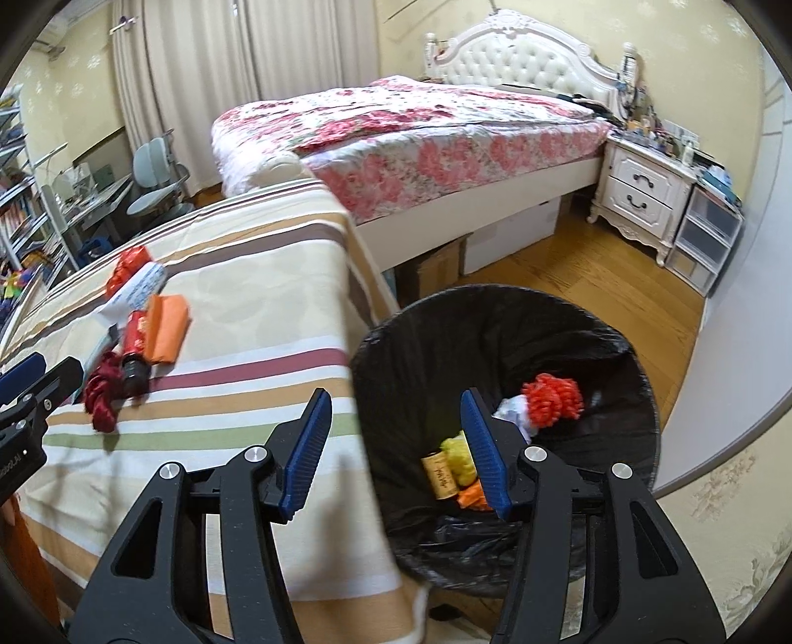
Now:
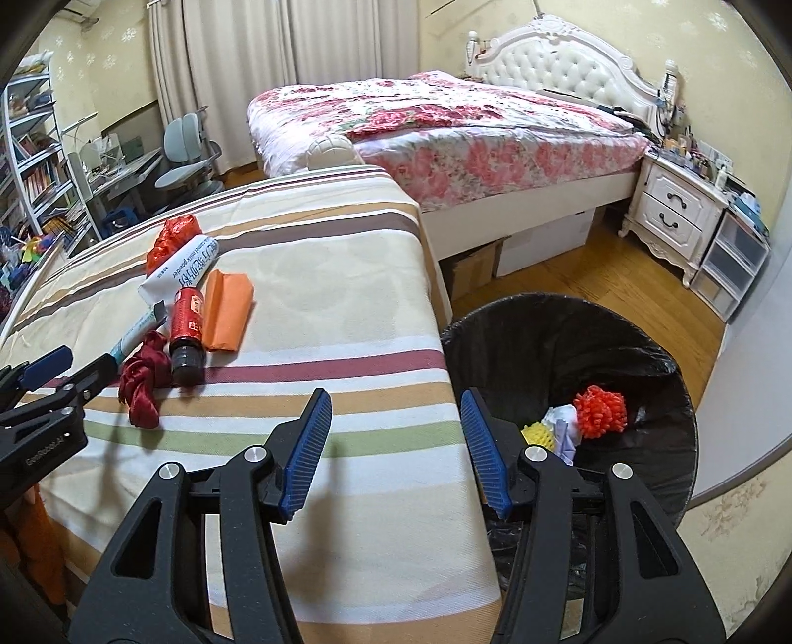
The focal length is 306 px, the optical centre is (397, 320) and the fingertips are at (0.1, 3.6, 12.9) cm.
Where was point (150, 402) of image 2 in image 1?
[107, 410]
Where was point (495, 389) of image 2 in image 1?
[435, 385]
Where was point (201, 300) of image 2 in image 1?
[147, 321]
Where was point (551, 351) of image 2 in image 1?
[494, 342]
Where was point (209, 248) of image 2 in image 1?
[157, 274]
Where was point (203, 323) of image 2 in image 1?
[146, 341]
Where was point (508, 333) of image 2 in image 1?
[444, 328]
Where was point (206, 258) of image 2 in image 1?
[155, 283]
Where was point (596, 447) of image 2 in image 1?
[549, 436]
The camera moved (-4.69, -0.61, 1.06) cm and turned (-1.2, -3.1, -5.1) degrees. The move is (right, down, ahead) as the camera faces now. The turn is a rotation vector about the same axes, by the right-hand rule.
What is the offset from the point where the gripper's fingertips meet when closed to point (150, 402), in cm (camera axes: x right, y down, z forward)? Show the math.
Match in image 1: (107, 410)
Lens distortion: too large to triangulate
Depth by eye: about 11.6 cm
Right of the camera: about -12.8 cm
Down from the camera: about 4.3 cm
From the fingertips = (right, down, depth) - fingertips = (-12.8, 4.3, 11.6) - (0.1, 3.6, 12.9) = (-12.9, 0.7, -1.3) cm
Between the fingers? no
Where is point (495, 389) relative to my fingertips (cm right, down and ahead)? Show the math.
Match in image 1: (435, 385)
Lens distortion: too large to triangulate
Depth by eye: about 29.0 cm
Right of the camera: about 9.8 cm
Down from the camera: about 7.0 cm
From the fingertips = (right, down, depth) - fingertips = (9.8, 7.0, 29.0) - (0.1, 3.6, 12.9) = (9.7, 3.4, 16.1) cm
Between the fingers? no
